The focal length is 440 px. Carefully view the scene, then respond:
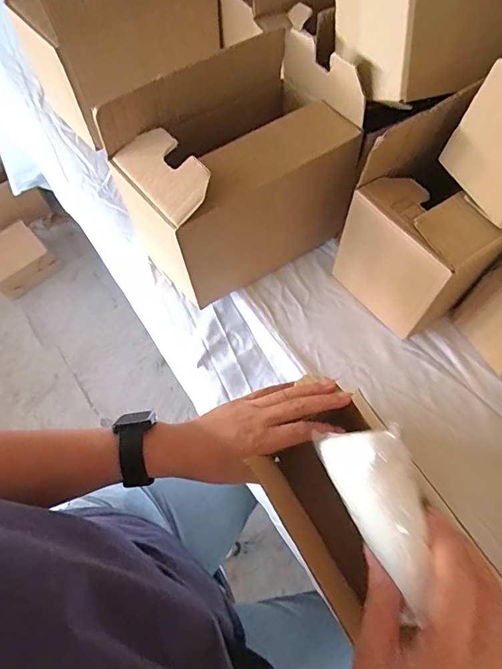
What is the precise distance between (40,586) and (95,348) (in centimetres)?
107.4

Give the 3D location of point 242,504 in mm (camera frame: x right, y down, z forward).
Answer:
(-12, 237, 610)

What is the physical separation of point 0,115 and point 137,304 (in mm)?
888

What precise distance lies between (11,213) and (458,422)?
4.348ft

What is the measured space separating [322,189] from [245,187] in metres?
0.112

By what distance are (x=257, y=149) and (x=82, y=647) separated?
429 mm

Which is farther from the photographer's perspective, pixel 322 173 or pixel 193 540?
pixel 193 540

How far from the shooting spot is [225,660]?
1.066 ft

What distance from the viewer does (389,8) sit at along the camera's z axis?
1.311ft

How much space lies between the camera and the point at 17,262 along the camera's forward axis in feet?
4.471

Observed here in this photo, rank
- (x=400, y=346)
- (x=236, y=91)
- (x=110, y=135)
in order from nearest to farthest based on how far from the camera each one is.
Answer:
(x=110, y=135) → (x=236, y=91) → (x=400, y=346)

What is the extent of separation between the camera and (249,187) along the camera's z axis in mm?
439

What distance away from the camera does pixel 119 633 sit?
22.9 centimetres

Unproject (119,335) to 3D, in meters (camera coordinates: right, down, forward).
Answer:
(-0.376, 0.003, 1.246)

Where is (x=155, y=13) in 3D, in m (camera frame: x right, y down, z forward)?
(-0.130, -0.434, 0.591)

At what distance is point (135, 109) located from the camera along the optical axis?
1.430ft

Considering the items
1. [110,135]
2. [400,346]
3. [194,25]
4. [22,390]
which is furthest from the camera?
[22,390]

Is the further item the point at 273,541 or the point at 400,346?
the point at 273,541

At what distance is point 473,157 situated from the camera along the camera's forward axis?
1.315ft

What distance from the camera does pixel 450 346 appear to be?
552 mm

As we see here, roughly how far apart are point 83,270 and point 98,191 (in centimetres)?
72.2

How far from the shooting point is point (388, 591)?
0.249 m

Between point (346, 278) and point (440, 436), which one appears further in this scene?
point (346, 278)
